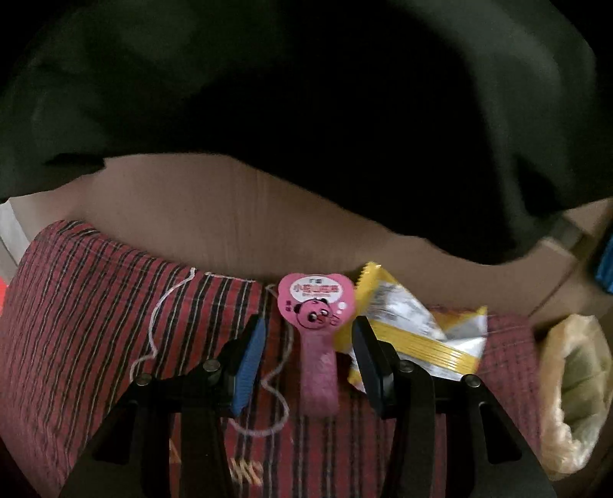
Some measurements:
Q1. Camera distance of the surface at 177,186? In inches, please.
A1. 5.2 inches

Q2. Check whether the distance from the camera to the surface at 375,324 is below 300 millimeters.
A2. Yes

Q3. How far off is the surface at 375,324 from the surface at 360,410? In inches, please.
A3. 2.2 inches

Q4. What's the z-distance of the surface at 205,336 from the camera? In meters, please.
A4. 0.141 meters

